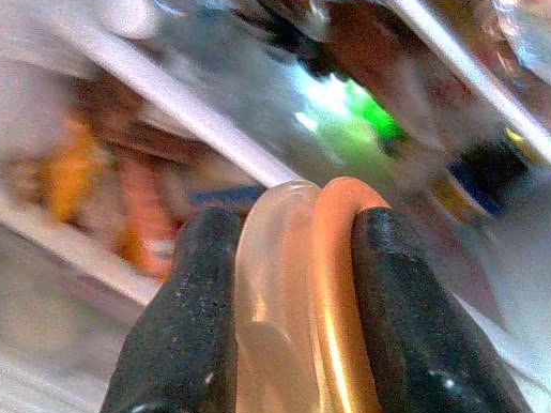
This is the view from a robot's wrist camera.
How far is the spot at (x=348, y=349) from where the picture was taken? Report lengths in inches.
2.7

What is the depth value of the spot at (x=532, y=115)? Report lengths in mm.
274

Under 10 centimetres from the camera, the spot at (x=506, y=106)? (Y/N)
N.

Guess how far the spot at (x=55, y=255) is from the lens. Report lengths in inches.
17.0

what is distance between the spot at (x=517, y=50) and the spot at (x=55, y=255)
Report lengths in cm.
42.5

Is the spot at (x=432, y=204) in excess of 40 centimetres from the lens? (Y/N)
Y.

